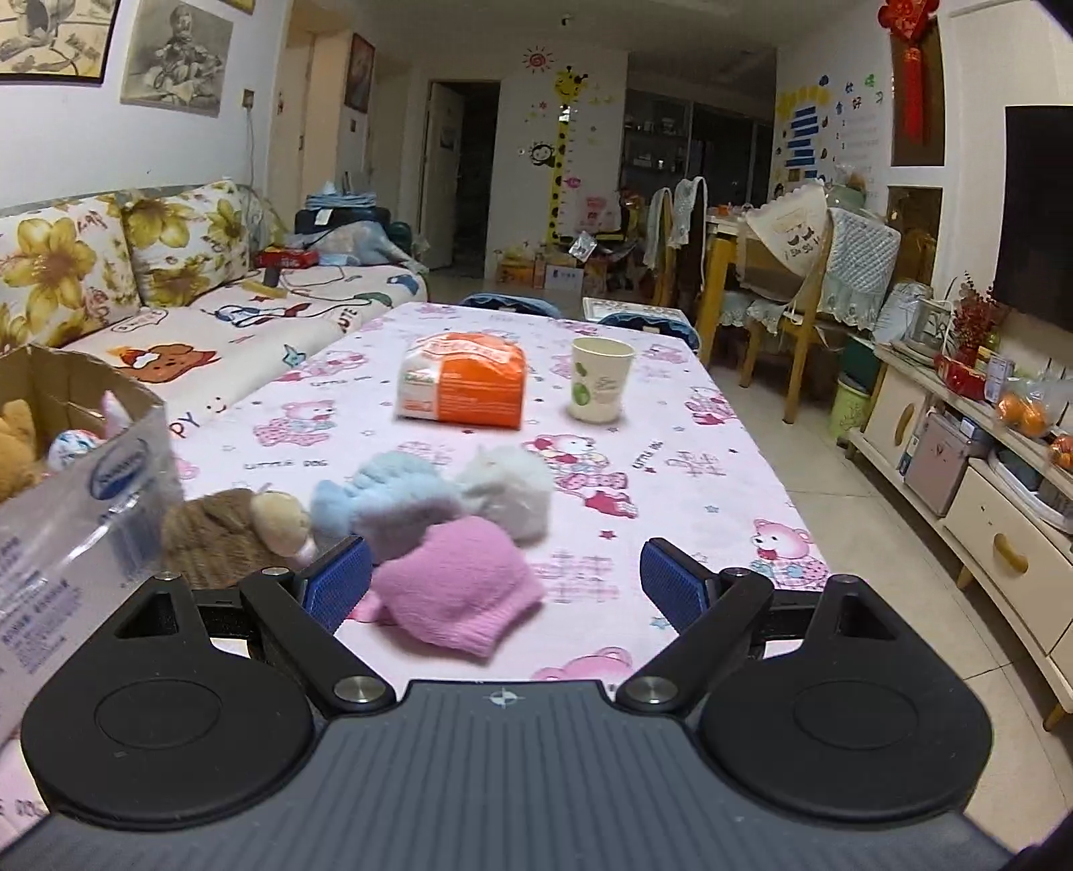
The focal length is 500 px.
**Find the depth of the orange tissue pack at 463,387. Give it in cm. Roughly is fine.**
Maybe 44 centimeters.

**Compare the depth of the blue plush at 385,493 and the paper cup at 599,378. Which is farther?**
The paper cup is the farther one.

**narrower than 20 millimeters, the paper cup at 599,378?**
No

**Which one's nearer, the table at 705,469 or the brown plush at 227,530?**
The brown plush is nearer the lens.

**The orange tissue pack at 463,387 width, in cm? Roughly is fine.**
Around 12 centimeters across.

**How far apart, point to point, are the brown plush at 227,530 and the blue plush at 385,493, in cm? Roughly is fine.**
~9 centimeters

